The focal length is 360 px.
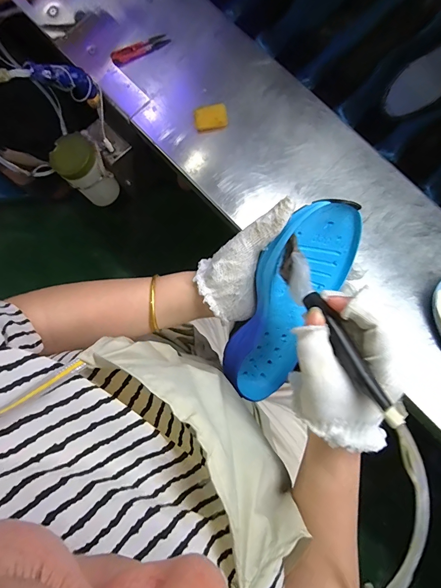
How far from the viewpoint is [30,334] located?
1.020 ft

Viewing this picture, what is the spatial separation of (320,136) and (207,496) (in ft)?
1.710

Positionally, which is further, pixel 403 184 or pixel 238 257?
pixel 403 184

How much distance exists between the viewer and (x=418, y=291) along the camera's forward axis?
0.517 metres

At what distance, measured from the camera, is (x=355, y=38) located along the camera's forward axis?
2.075 feet

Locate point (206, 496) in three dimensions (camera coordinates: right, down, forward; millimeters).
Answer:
(-10, 138, 245)

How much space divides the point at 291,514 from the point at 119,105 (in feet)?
1.974

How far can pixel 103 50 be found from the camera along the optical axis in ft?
2.037

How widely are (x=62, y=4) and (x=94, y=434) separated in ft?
2.391

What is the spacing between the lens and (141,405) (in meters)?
0.272

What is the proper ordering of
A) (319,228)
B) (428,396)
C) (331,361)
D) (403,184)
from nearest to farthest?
(331,361) < (319,228) < (428,396) < (403,184)

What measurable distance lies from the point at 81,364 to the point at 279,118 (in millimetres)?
499

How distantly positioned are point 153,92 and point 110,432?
21.83 inches

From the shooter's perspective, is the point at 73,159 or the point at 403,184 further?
the point at 73,159

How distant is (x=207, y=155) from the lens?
0.570m

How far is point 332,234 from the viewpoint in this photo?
1.073 feet

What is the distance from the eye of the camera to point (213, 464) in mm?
221

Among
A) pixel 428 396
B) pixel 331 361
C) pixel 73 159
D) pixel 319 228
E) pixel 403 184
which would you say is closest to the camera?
pixel 331 361

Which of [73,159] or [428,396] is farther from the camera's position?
[73,159]

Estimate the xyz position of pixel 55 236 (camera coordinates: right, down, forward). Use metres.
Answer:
(-0.632, -0.220, 1.371)

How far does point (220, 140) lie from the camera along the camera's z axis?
0.573 metres

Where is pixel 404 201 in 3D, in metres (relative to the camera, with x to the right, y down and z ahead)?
(0.276, -0.139, 0.538)

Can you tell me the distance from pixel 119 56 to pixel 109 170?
18.3 centimetres
